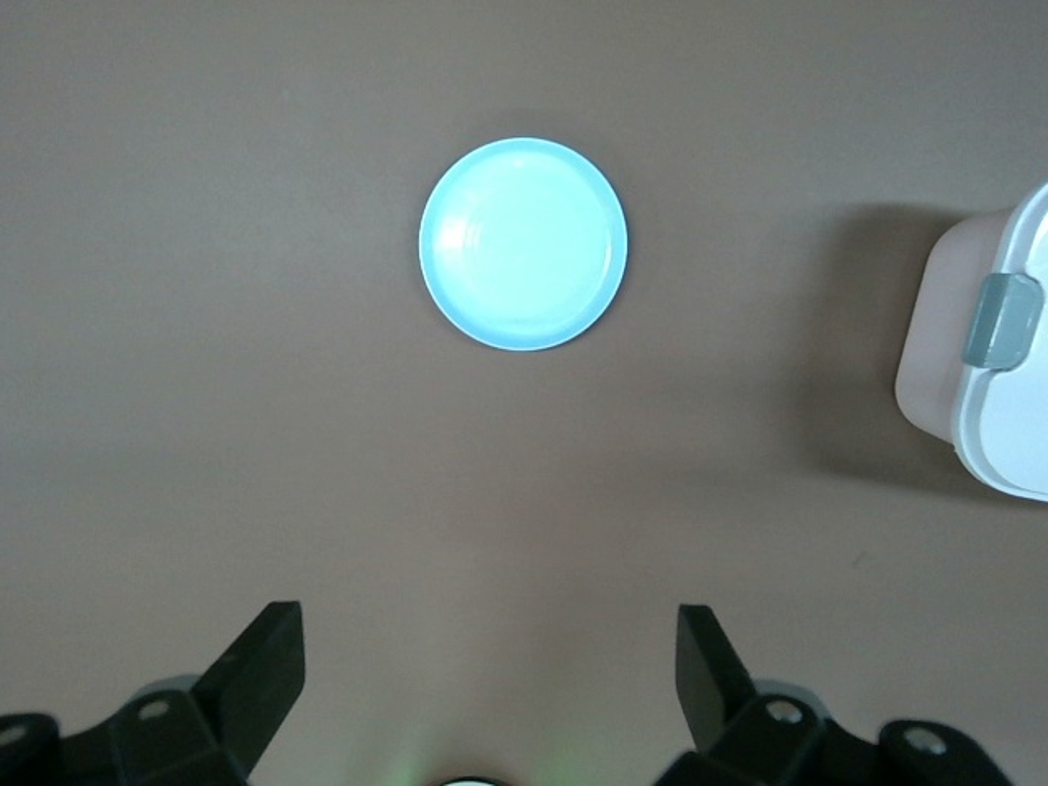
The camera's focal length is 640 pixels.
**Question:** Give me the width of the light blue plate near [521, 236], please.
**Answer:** about 18.4 centimetres

